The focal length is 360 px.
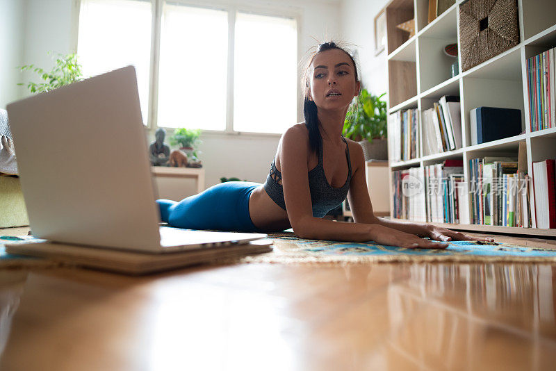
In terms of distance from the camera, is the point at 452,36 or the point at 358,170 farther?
the point at 452,36

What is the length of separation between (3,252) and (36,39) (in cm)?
418

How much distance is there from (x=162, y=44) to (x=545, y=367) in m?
4.59

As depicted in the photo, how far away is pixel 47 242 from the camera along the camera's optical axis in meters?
0.83

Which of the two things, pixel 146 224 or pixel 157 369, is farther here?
pixel 146 224

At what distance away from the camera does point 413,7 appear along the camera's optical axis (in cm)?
301

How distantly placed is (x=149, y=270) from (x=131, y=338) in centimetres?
29

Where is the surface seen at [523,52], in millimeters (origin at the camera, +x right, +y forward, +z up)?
(1146, 1692, 621)

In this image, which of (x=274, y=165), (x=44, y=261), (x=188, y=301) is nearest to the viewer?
(x=188, y=301)

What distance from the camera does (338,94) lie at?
1382mm

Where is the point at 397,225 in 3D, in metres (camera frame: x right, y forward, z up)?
(0.43, 1.31, -0.14)

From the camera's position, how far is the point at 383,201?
3.02 meters

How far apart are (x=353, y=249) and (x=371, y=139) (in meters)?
2.36

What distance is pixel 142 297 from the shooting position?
45 centimetres

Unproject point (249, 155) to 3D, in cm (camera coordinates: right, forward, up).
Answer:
(-35, 434, 35)

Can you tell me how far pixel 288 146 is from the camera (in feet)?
4.14

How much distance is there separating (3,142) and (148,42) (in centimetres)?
265

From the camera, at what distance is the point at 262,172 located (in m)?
4.36

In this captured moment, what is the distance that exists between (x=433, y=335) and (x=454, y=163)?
85.8 inches

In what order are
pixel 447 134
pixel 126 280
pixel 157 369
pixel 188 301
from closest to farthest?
pixel 157 369
pixel 188 301
pixel 126 280
pixel 447 134

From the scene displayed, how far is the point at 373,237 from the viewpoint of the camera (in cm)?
101

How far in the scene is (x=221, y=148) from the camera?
168 inches

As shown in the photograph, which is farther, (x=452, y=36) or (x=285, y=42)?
(x=285, y=42)
